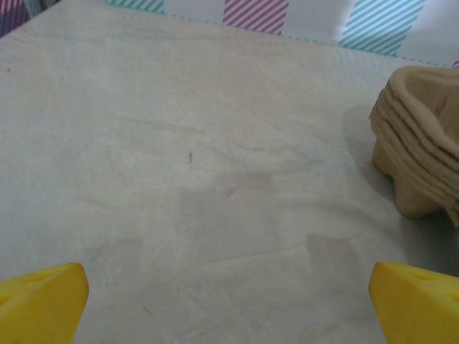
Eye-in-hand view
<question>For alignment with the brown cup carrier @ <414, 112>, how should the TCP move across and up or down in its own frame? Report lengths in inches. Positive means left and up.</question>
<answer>[-4.4, 1.3]</answer>
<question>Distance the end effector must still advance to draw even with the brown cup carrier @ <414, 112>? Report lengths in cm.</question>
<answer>9.5</answer>
